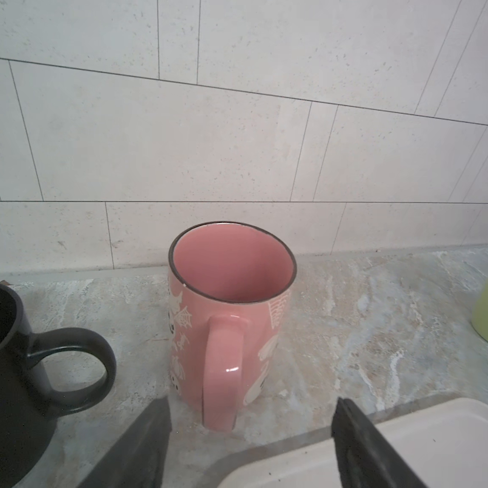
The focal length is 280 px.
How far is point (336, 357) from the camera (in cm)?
28.1
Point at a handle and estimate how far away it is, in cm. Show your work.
Location: (226, 327)
Edge pixels: (204, 371), (241, 374)
Size in pixels = √((241 − 204)² + (374 − 371)²) = 37 px
Real size ≈ 1.8 cm
Depth = focal length × real size ÷ size in pixels = 280 × 1.8 ÷ 37 = 13.6 cm
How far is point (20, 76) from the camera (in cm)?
24.7
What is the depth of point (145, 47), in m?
0.265
